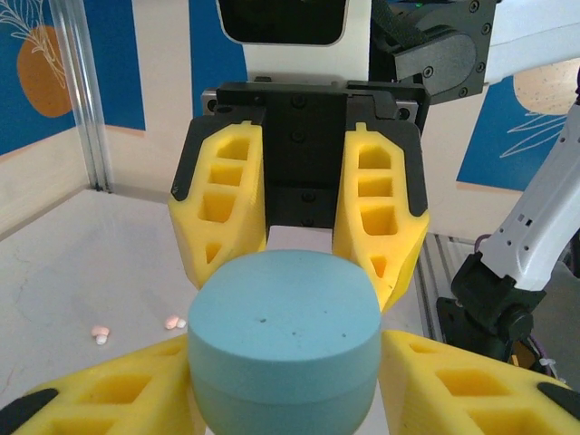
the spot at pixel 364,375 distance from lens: 6.4 cm
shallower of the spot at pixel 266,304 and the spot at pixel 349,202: The spot at pixel 266,304
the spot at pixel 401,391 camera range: 7.4 cm
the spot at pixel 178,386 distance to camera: 6.7 cm
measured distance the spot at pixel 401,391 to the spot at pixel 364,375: 1.6 cm
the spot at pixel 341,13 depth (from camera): 11.6 cm
